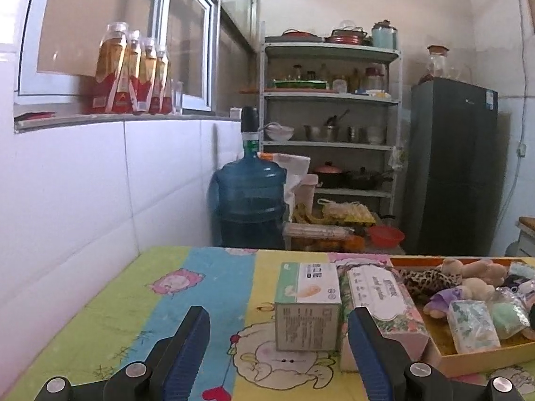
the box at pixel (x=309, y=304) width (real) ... 63 millimeters.
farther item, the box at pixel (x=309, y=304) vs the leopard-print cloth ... The leopard-print cloth.
